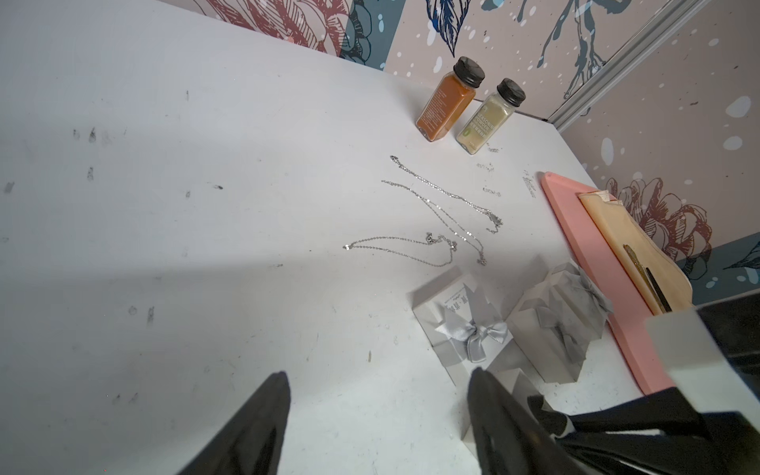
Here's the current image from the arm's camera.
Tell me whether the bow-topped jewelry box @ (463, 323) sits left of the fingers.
no
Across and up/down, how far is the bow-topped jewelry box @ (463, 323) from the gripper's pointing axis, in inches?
right: 3.1 and down: 3.6
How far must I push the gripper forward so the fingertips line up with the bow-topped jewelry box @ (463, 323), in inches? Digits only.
4.7
